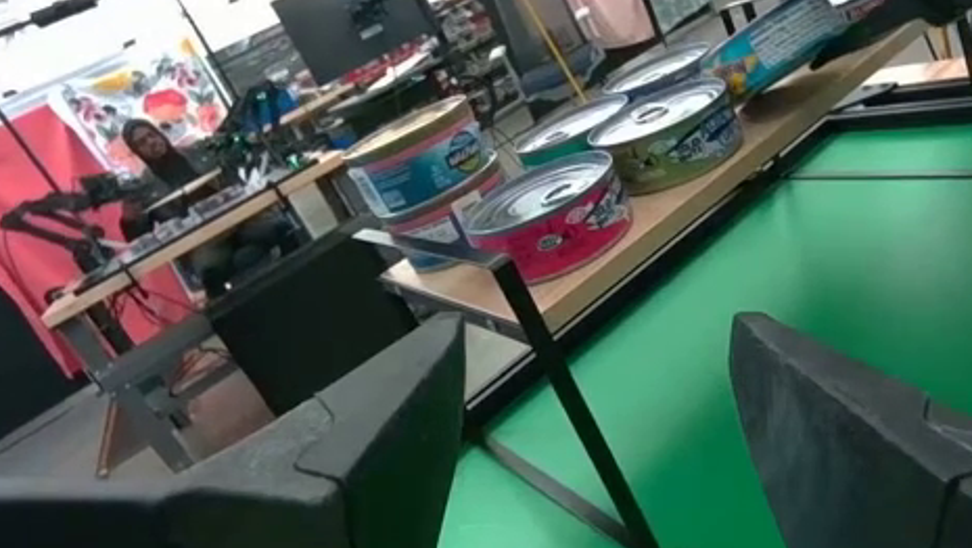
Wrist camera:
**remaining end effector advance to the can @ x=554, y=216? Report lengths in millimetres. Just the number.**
203

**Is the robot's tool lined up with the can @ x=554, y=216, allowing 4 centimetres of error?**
nope

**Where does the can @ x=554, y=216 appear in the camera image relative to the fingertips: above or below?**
above

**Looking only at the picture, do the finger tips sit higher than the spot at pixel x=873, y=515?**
yep

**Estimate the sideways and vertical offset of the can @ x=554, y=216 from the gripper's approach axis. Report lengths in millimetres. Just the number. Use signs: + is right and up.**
-3, -51

